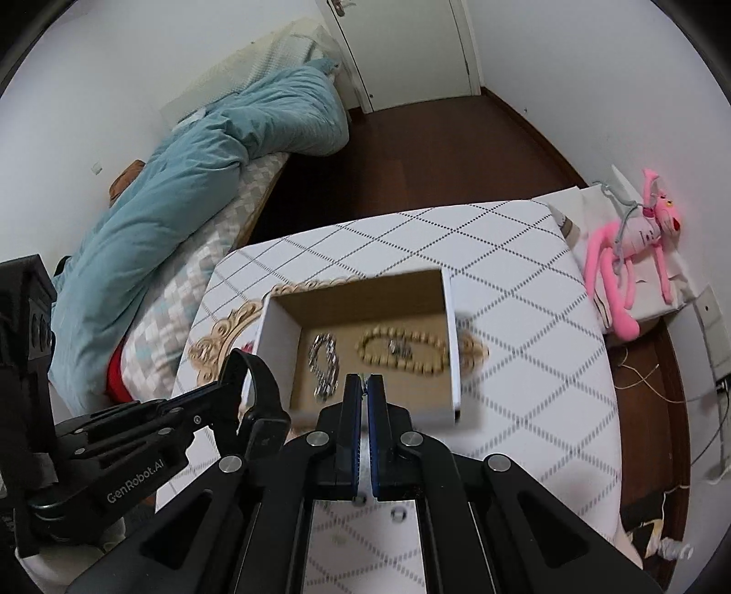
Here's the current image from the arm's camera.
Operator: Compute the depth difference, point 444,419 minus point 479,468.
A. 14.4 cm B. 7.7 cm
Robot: A
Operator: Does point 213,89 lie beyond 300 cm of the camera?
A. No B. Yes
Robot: A
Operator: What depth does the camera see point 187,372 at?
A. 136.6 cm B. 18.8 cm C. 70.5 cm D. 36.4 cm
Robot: D
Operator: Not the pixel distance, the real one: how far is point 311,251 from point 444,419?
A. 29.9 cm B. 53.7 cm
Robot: A
